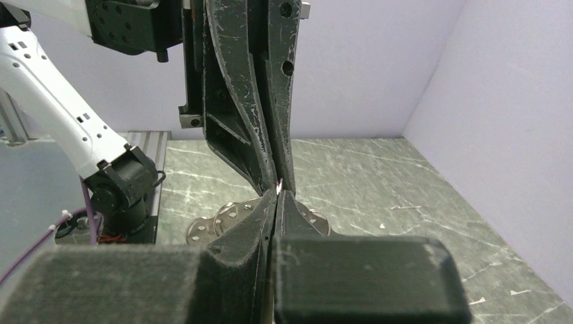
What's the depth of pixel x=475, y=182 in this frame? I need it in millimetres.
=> 708
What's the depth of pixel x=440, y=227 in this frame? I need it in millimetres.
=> 631
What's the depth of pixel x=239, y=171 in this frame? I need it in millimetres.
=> 191
